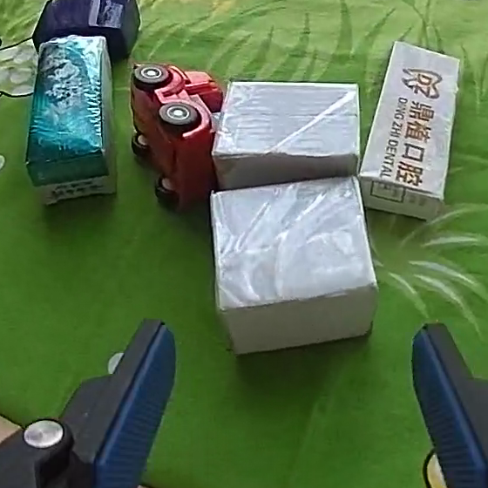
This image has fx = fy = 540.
Would the horizontal pixel coordinate of the centre be larger than that of the white dental box located at column 410, row 129? Answer: no
In this frame rotated by 180 degrees, is the red toy car to the right or left of the teal packet located at column 70, row 120? Answer: left
In normalised coordinates running from -1 at the left edge to +1 at the right edge, is the dark blue box located at column 89, row 20's horizontal coordinate positive or negative? Answer: negative
Does the left side of the frame lie nearer to the white dental box located at column 410, row 129 than the right side does? Answer: no
Of the two upright gridlines in a rule-of-thirds overlay, which one, left or right, is closer to the teal packet located at column 70, row 120? Answer: left
